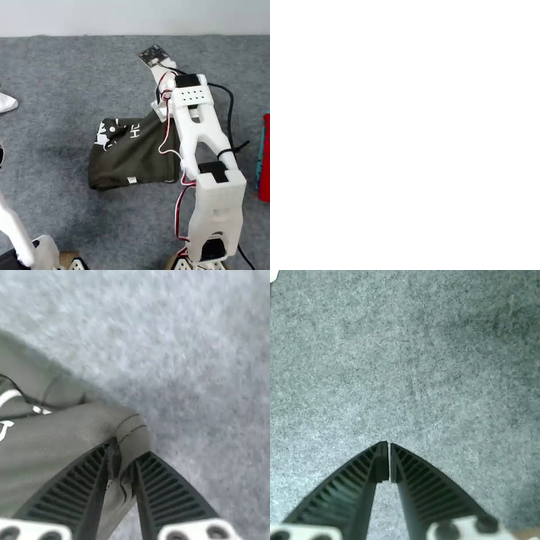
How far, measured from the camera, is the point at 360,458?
0.385 ft

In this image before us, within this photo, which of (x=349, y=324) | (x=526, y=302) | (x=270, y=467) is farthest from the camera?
(x=270, y=467)

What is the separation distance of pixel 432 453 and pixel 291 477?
158 mm

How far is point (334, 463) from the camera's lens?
26.8 centimetres

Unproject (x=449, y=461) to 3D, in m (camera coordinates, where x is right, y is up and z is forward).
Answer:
(0.043, -0.055, 0.247)

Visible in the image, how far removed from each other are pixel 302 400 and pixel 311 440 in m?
0.04

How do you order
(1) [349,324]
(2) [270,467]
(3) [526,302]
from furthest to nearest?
(2) [270,467] → (1) [349,324] → (3) [526,302]

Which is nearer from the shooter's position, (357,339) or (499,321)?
(499,321)

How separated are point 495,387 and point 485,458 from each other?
0.218 ft

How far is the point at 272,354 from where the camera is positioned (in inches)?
10.24

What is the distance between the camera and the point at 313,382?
0.846 feet

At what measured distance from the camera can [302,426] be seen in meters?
0.27

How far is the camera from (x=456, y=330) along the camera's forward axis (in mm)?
227

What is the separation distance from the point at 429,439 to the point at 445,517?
0.546 feet

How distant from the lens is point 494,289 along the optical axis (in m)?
0.22

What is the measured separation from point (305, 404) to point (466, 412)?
0.16m

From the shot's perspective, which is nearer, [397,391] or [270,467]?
[397,391]

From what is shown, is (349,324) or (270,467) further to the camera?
(270,467)

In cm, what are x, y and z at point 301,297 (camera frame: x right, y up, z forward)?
(-10.0, 10.4, 24.6)

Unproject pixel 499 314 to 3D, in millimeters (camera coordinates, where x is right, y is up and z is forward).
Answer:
(81, 77, 220)

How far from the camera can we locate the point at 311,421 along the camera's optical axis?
0.27m

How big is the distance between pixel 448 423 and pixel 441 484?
0.480ft

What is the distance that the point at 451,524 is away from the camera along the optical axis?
0.07m
